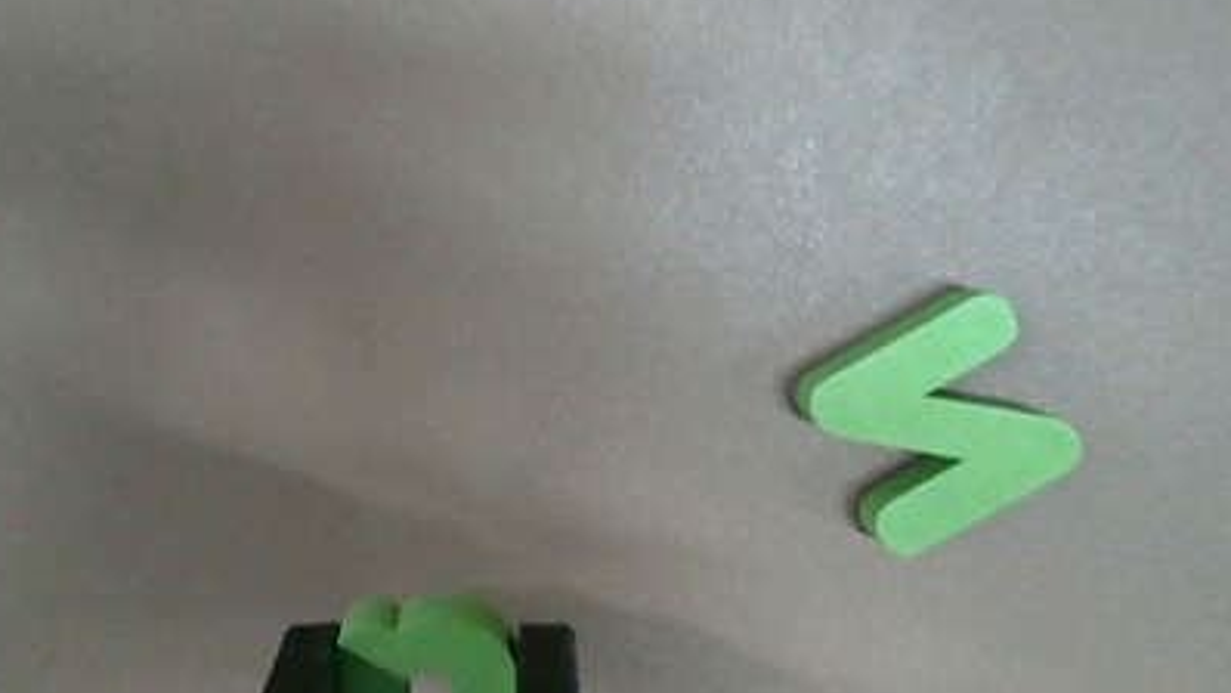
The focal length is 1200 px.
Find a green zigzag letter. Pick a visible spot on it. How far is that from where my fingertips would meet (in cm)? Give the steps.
Where the fingertips would meet: pixel (428, 688), depth ≈ 16.4 cm
Green zigzag letter: pixel (938, 422), depth ≈ 16.8 cm
Ahead = object depth - fingertip depth = 16.8 - 16.4 = 0.4 cm
Right of the fingertips ≈ 7.2 cm
Down from the fingertips ≈ -3.6 cm
Straight-line distance = √(ahead² + right² + down²) = √(0.4² + 7.2² + (-3.6)²) = 8.1 cm
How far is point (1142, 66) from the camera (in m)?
0.168
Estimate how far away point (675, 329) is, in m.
0.173
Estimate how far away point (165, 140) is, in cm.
16.9
